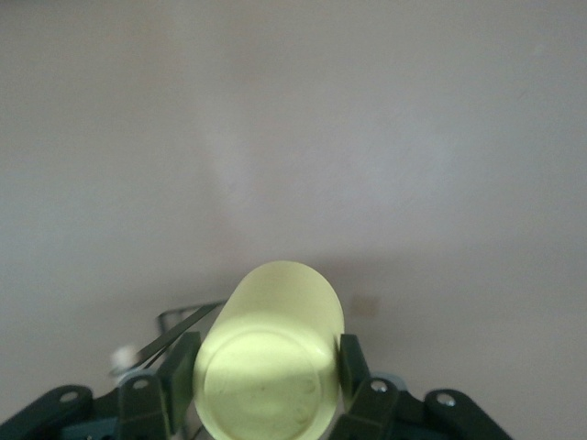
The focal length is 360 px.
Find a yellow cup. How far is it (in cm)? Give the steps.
Position in the image: (266, 376)
Opposite edges: (199, 350), (337, 350)
Size in the image = 337 - 199 = 138 px
True size ~ 5.3 cm
Distance from the camera = focal length * true size / size in the image = 360 * 5.3 / 138 = 13.8 cm
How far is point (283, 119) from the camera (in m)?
0.40
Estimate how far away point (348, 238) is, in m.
0.39
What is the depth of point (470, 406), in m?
0.10
